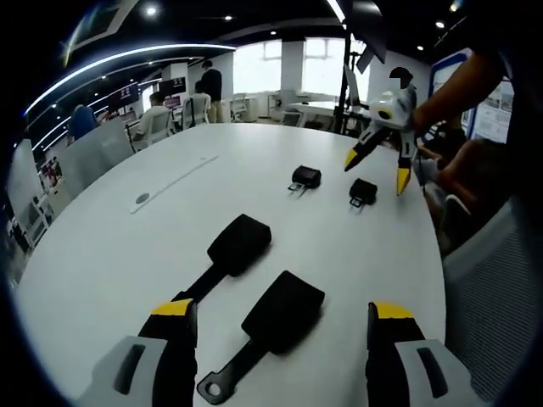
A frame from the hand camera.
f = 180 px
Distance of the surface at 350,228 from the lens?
~26.1 cm
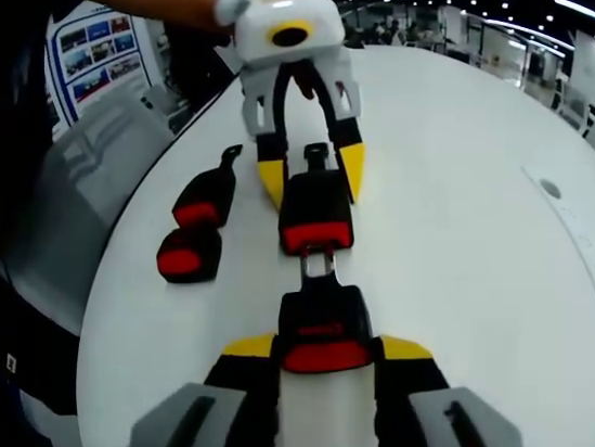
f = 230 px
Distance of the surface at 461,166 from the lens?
~20.3 cm
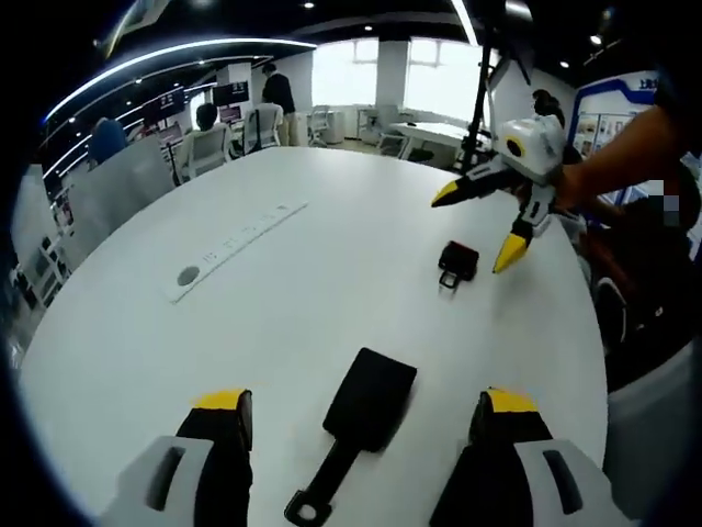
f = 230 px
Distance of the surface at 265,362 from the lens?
~19.5 cm
